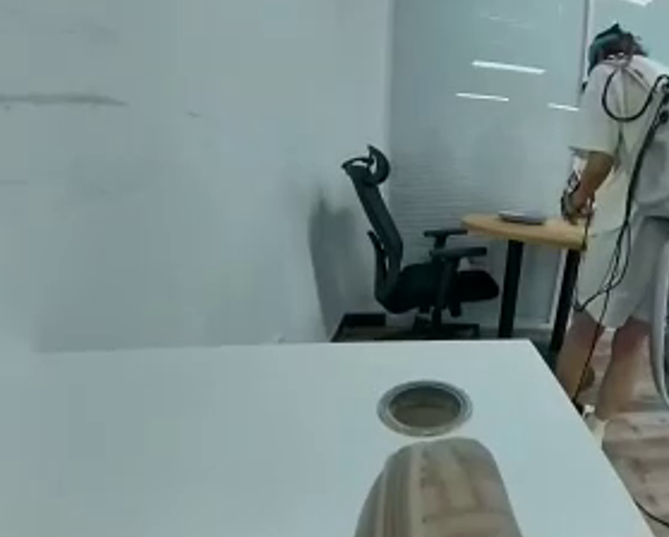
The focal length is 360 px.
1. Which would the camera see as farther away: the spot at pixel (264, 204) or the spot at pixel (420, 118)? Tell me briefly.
The spot at pixel (420, 118).
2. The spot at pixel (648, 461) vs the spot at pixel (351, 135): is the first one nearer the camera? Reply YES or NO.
YES
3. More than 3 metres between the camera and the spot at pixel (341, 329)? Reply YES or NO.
NO
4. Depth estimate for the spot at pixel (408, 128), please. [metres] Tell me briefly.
It's about 1.99 metres away.
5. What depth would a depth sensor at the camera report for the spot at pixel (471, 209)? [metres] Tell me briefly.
It's about 2.04 metres away.
